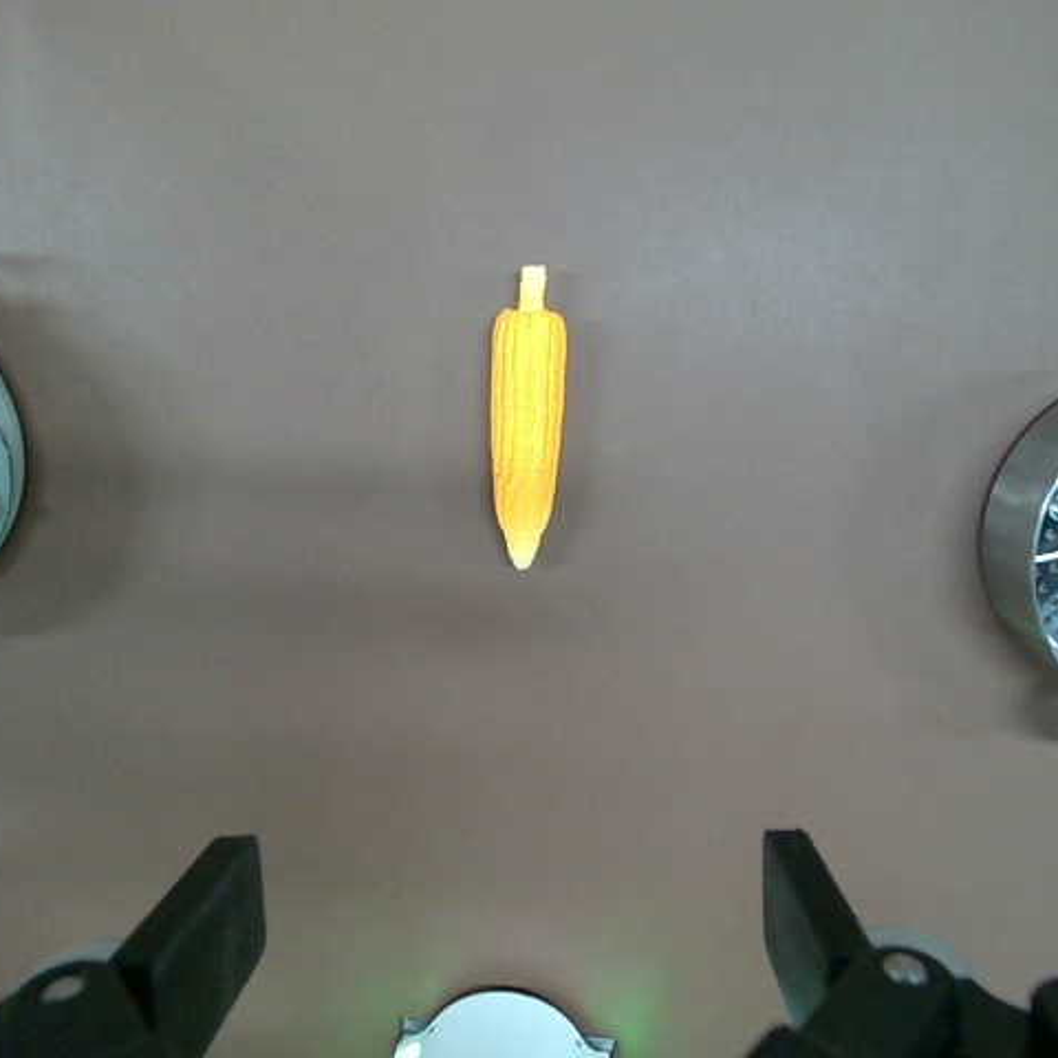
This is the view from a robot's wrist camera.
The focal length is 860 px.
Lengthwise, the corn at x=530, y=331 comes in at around twenty-one centimetres.
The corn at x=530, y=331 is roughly five centimetres across.
